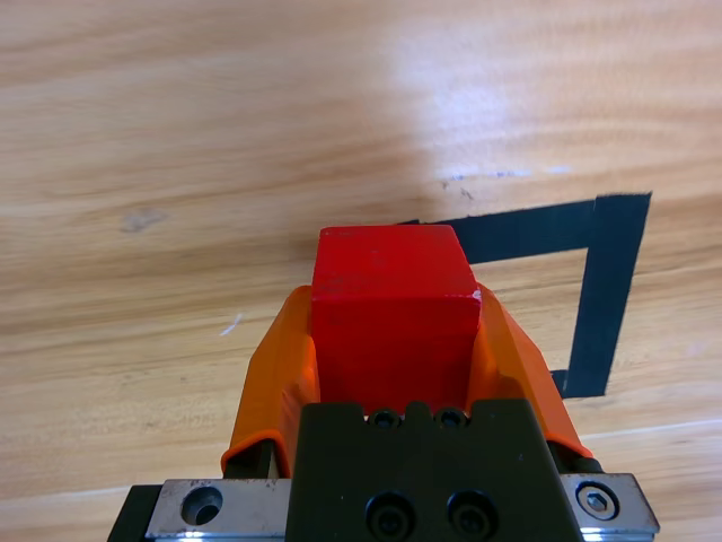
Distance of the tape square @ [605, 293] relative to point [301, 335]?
13.1 cm

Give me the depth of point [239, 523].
7.1 cm

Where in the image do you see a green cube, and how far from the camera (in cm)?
Green cube not found

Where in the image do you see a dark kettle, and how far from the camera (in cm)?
Not visible

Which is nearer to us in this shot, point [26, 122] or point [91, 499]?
Point [26, 122]

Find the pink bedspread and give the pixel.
Not in view

